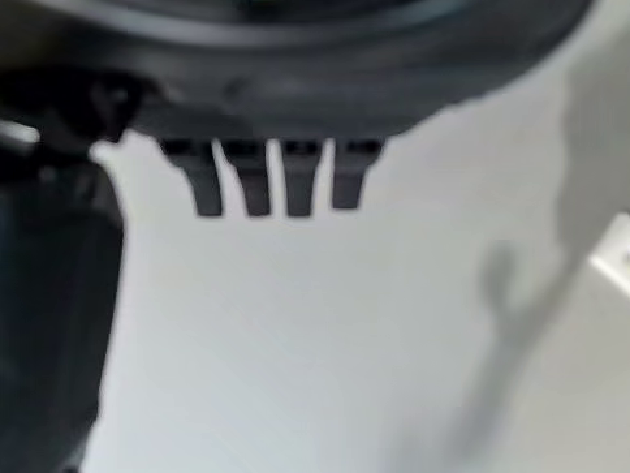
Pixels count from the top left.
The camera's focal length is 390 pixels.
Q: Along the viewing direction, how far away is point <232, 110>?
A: Around 6.6 centimeters.
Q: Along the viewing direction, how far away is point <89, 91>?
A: Around 5.4 centimeters.
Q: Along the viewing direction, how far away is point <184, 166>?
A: Around 11.1 centimeters.
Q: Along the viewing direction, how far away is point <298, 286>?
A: Around 43.6 centimeters.
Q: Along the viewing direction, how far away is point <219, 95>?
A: Around 6.1 centimeters.
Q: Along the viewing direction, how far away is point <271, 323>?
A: Around 43.4 centimeters.
